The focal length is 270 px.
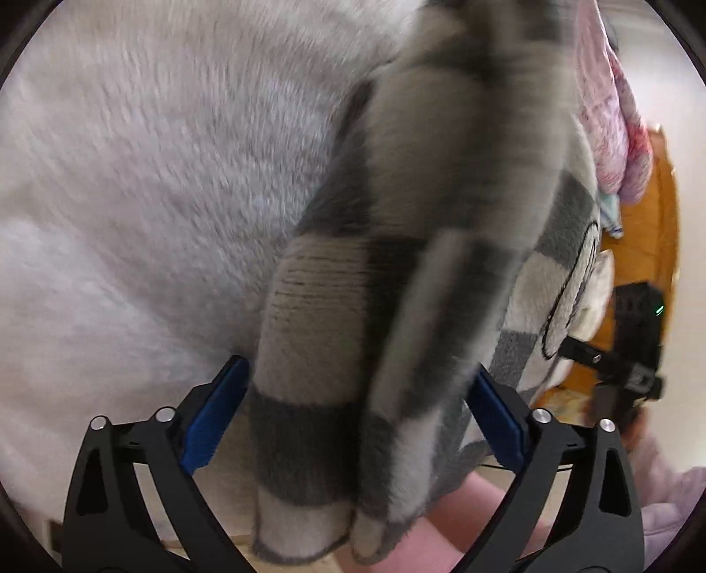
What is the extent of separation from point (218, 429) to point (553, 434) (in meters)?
0.113

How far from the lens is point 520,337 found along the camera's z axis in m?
0.136

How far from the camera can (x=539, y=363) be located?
0.516ft

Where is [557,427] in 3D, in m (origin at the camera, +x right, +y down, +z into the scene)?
(0.063, 0.044, 0.057)

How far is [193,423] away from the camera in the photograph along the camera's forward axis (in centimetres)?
6.6

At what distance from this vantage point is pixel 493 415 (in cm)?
7.9

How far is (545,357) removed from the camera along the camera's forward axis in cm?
15.8

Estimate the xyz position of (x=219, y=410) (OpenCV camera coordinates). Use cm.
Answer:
(-5.0, 4.7, 8.4)

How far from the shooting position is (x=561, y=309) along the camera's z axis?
145mm

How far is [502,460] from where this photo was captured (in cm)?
6.6

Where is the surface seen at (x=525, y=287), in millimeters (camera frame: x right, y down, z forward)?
(92, 1, 125)

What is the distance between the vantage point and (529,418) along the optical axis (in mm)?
65

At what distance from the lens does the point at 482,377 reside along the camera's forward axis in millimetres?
94
